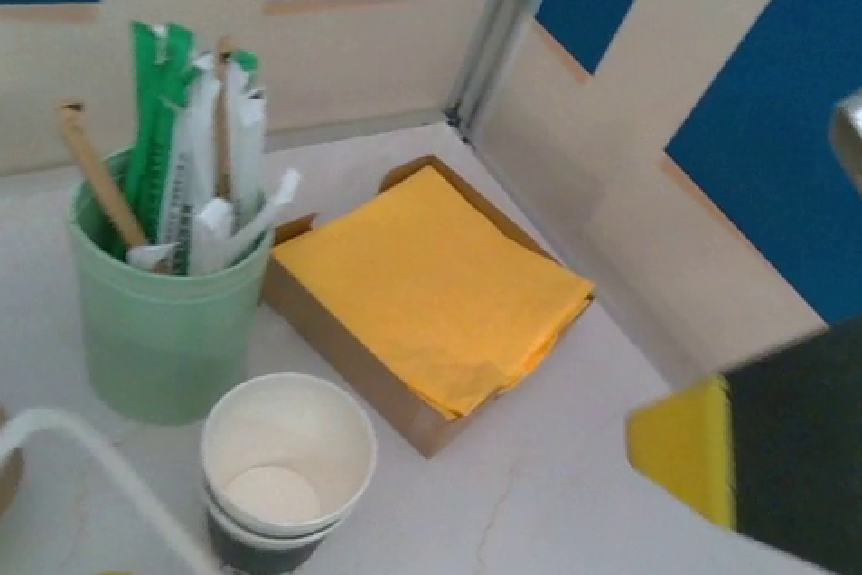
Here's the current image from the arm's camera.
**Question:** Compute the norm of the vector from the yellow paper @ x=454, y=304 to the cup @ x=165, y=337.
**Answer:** about 24.3 cm

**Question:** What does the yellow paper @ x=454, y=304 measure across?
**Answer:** about 20.0 cm

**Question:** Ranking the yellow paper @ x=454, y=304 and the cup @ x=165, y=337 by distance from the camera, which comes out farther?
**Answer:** the yellow paper

